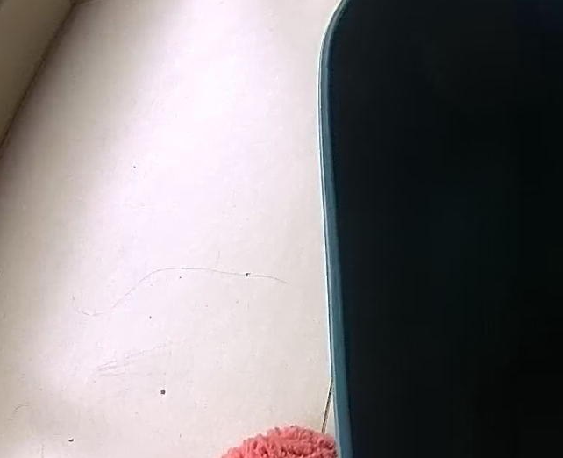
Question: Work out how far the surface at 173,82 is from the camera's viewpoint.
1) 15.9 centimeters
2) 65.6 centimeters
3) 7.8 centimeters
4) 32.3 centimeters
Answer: 2

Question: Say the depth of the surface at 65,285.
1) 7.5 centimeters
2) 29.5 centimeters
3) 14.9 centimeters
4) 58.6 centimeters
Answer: 4

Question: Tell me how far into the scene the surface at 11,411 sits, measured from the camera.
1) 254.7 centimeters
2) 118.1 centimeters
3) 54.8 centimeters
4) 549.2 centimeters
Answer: 3

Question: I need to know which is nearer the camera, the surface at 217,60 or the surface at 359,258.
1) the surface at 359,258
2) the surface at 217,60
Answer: 1

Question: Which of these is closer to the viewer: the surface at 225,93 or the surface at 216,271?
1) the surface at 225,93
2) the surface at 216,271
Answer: 2

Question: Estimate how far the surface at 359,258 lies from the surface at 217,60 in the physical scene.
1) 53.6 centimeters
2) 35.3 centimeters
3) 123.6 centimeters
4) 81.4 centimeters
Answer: 1

